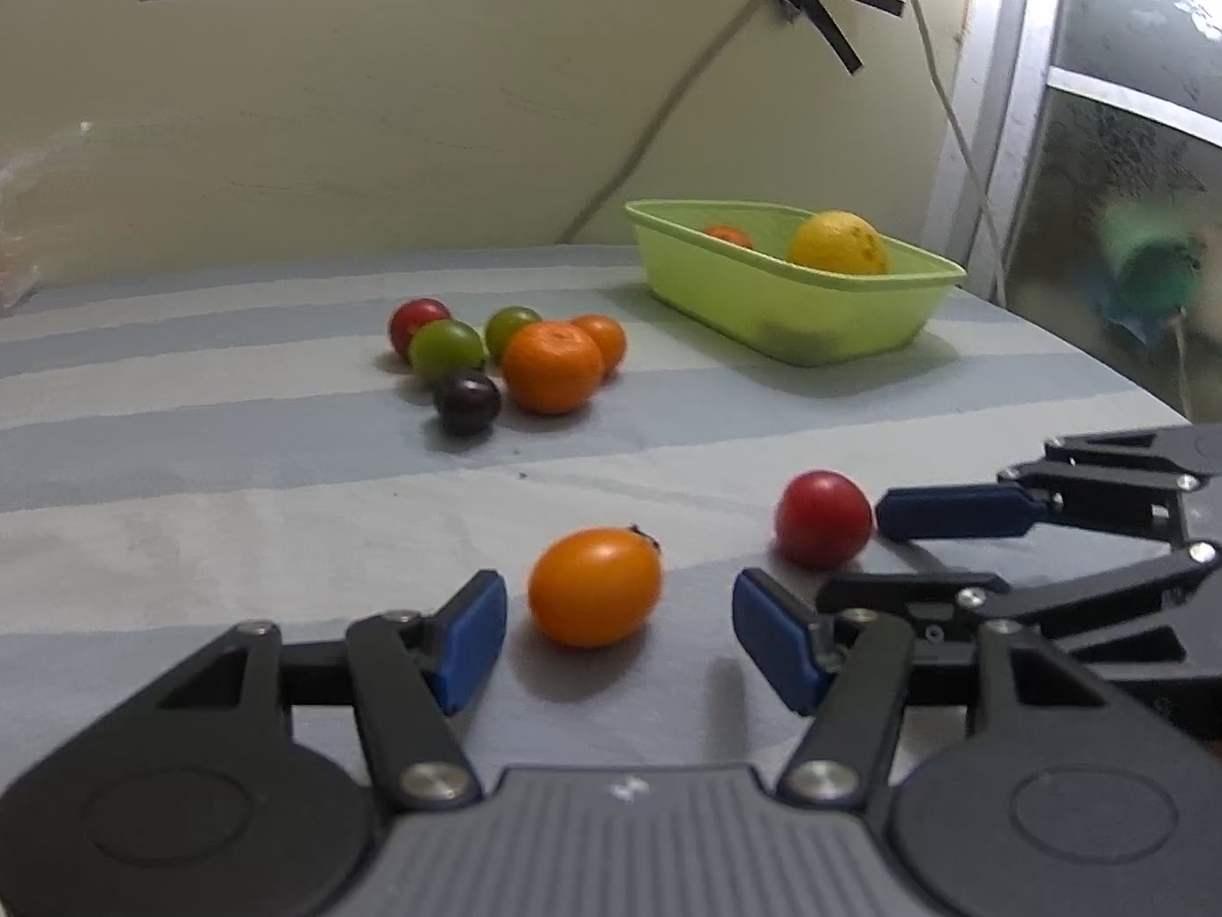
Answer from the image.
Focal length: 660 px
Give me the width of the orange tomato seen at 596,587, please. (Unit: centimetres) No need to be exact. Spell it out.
Three centimetres
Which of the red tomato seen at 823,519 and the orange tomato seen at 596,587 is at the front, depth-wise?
The orange tomato
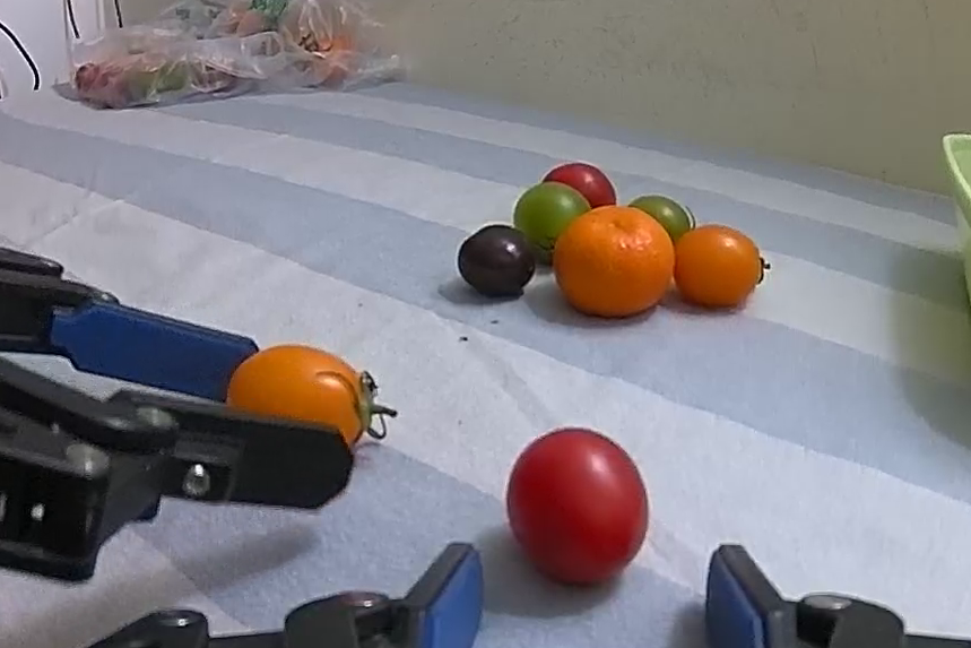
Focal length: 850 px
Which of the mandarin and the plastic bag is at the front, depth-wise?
The mandarin
